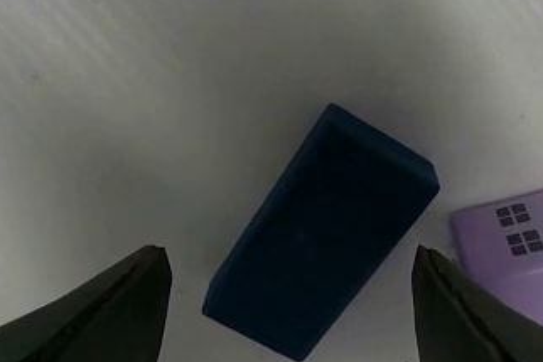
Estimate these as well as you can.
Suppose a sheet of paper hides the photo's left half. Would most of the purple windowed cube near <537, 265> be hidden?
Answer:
No.
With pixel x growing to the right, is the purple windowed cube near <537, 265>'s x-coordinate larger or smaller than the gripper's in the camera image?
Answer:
Larger.
